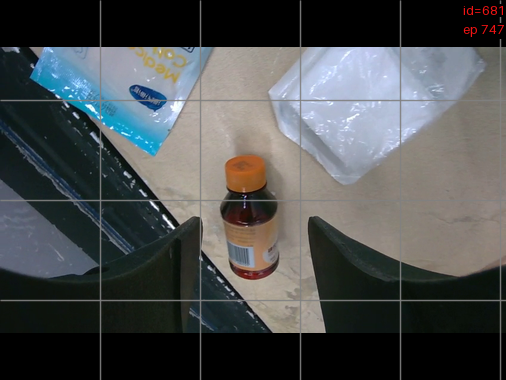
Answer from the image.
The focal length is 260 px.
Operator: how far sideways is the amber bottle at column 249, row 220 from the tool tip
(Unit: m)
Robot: 0.004 metres to the left
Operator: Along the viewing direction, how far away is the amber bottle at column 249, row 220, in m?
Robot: 0.185 metres
